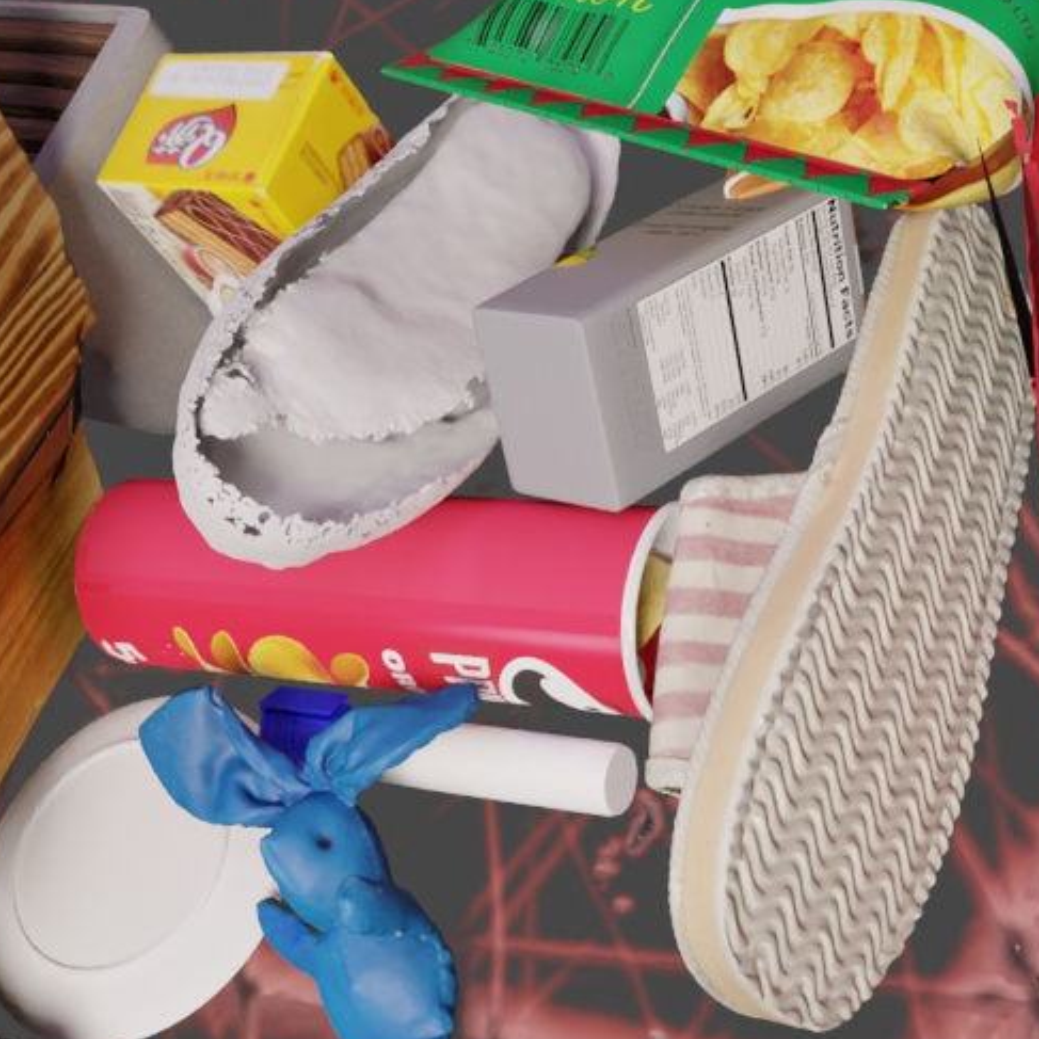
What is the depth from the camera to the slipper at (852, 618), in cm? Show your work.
Opposite edges: (993, 222), (733, 1013)
True span parallel to the image plane ≈ 23.9 cm
Apparent span = √((993 - 733)² + (1013 - 222)²) = 833 px
Focal length ≈ 1960 px
Distance from the camera = focal length × true span / apparent span = 1960 × 23.9 / 833 = 56.2 cm
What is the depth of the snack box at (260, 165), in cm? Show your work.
Opposite edges: (136, 229), (330, 52)
True span parallel to the image plane ≈ 9.9 cm
Apparent span = √((330 - 136)² + (229 - 52)²) = 263 px
Distance from the camera = focal length × true span / apparent span = 1960 × 9.9 / 263 = 73.8 cm
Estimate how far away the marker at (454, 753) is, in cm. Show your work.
Opposite edges: (257, 718), (637, 789)
True span parallel to the image plane ≈ 12.7 cm
Apparent span = √((637 - 257)² + (789 - 718)²) = 387 px
Distance from the camera = focal length × true span / apparent span = 1960 × 12.7 / 387 = 64.3 cm
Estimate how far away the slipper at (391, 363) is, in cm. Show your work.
Opposite edges: (490, 103), (263, 566)
True span parallel to the image plane ≈ 17.4 cm
Apparent span = √((490 - 263)² + (566 - 103)²) = 516 px
Distance from the camera = focal length × true span / apparent span = 1960 × 17.4 / 516 = 66.1 cm
